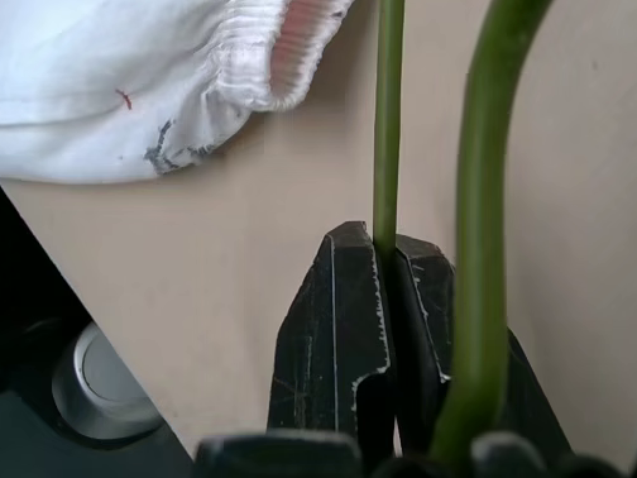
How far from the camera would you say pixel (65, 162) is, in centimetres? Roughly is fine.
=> roughly 18 cm
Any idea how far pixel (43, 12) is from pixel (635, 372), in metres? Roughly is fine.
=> roughly 0.23 m
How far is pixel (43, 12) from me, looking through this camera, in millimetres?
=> roughly 184 mm
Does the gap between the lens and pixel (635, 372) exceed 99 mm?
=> yes
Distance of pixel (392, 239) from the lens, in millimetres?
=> roughly 82 mm
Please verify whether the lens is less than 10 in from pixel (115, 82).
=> yes
